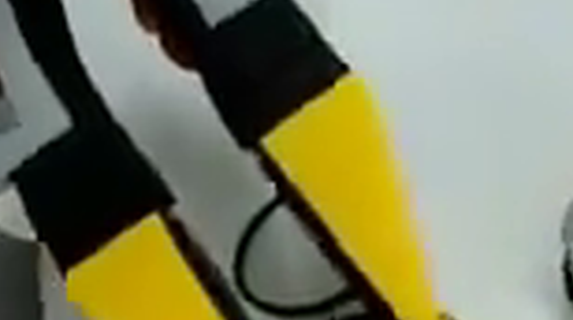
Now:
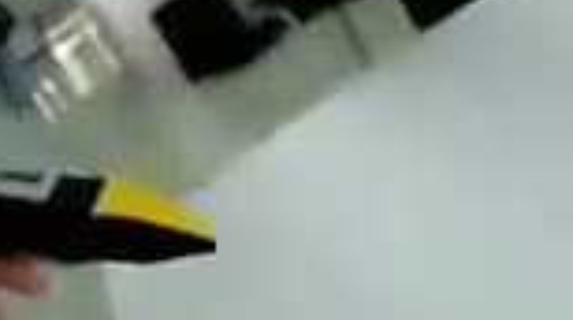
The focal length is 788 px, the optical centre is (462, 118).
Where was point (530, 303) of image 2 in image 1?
out of view
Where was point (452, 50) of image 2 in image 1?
out of view
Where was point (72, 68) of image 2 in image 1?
out of view
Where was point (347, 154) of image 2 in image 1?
out of view
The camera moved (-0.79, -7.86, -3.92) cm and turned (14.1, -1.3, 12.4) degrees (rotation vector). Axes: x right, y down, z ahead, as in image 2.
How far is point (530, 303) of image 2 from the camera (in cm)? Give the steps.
In image 1: out of view, so can't triangulate
Estimated depth ≈ 32.8 cm
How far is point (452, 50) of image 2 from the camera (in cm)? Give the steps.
In image 1: out of view, so can't triangulate
Estimated depth ≈ 61.1 cm
